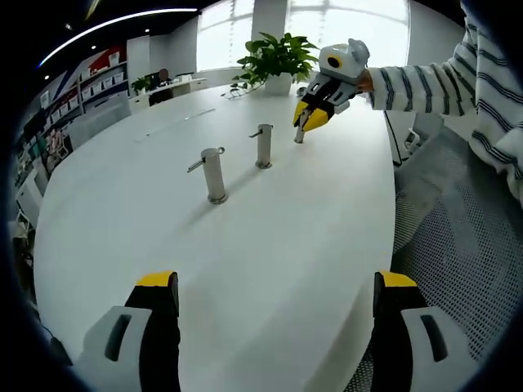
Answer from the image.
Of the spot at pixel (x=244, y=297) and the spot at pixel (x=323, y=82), the spot at pixel (x=323, y=82) is higher.
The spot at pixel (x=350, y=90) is 5.1in above the table.
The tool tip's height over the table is 1.0in.
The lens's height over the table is 5.8in.
